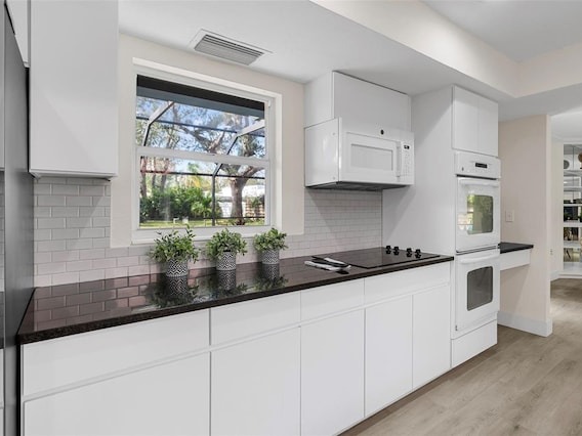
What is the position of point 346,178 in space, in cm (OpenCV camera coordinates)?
(39, -27, 234)

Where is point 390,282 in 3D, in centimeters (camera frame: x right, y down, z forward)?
(64, 42, 218)

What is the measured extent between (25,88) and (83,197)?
1.99 feet

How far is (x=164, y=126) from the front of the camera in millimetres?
2188

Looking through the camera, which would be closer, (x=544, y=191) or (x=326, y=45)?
(x=326, y=45)

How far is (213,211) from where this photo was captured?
2.36 meters

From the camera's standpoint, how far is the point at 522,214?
3.58 metres

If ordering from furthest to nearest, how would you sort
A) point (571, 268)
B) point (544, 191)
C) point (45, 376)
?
point (571, 268) > point (544, 191) > point (45, 376)

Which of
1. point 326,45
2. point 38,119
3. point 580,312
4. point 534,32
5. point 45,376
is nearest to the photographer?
point 45,376

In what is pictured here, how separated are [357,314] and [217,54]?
5.87 feet

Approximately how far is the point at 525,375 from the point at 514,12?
2.63 metres

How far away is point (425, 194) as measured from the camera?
9.27ft

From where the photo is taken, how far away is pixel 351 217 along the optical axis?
294cm

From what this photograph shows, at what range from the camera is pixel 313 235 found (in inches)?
106

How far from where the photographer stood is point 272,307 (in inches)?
65.2

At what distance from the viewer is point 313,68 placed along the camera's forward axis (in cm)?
235

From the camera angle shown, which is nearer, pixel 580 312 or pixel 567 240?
pixel 580 312

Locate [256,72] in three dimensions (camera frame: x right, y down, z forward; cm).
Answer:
(-24, -103, 242)

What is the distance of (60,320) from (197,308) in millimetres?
461

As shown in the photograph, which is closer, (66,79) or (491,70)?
(66,79)

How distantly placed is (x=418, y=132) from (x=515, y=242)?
1.83 meters

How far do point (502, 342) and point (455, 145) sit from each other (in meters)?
2.01

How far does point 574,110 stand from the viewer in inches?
131
